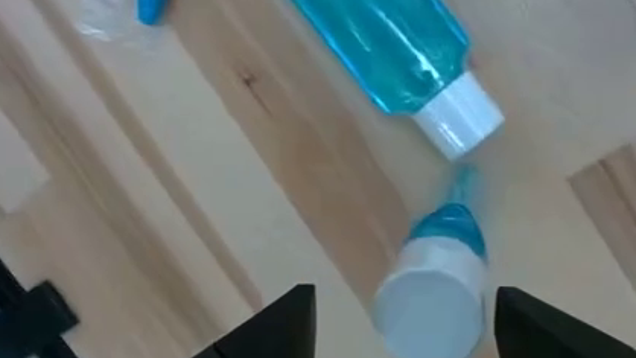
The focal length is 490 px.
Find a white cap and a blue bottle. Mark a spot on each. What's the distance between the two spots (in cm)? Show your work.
White cap: at (458, 118), depth ≈ 15.3 cm
Blue bottle: at (381, 19), depth ≈ 15.0 cm
Gap across the image ≈ 3.8 cm
Depth gap = 15.3 - 15.0 = 0.3 cm
Total distance = sqrt(gap across the image^2 + depth gap^2) = sqrt(3.8^2 + 0.3^2) = 3.8 cm
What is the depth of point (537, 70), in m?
0.161
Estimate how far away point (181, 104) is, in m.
0.190
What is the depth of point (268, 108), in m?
0.183
